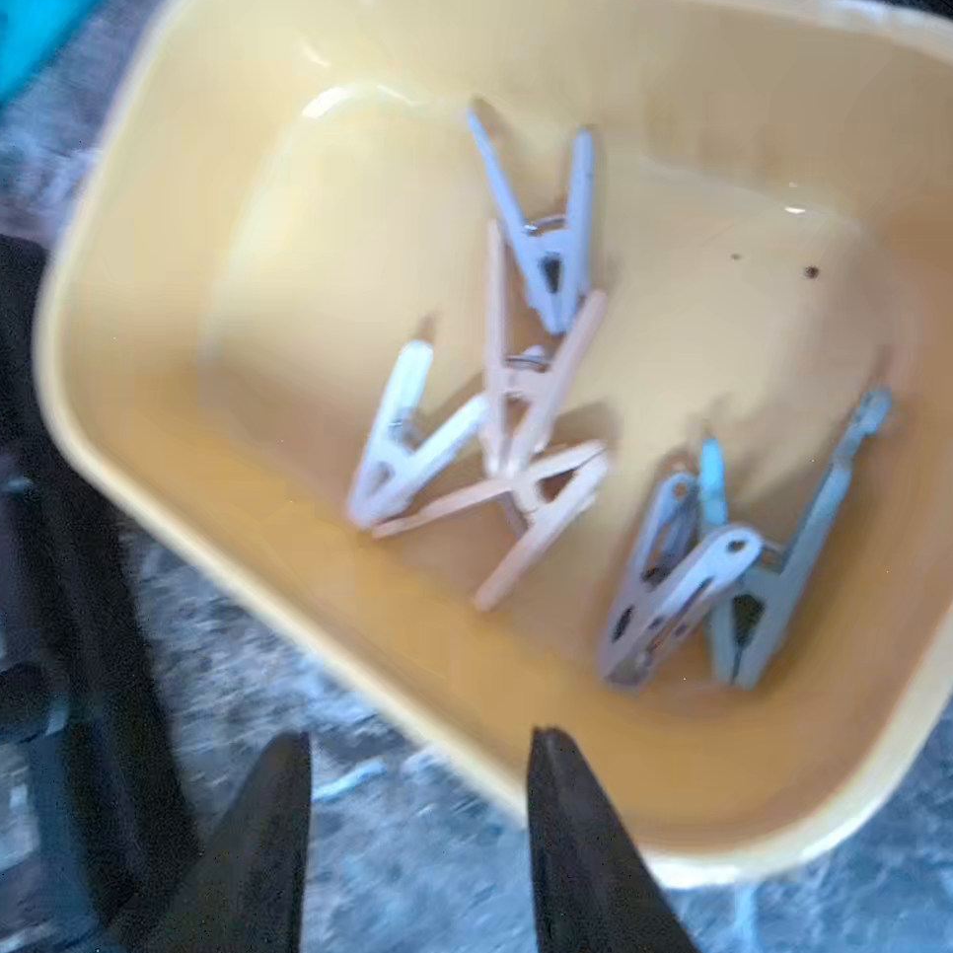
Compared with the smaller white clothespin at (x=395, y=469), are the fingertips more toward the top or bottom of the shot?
Bottom
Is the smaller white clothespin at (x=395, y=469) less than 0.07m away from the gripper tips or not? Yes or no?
No
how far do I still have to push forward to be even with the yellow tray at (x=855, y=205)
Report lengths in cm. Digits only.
10.8
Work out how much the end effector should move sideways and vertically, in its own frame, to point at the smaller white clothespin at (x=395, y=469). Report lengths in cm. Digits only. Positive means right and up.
-0.6, -3.0
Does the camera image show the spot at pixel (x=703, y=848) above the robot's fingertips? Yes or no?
No
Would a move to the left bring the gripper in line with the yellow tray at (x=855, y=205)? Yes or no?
No
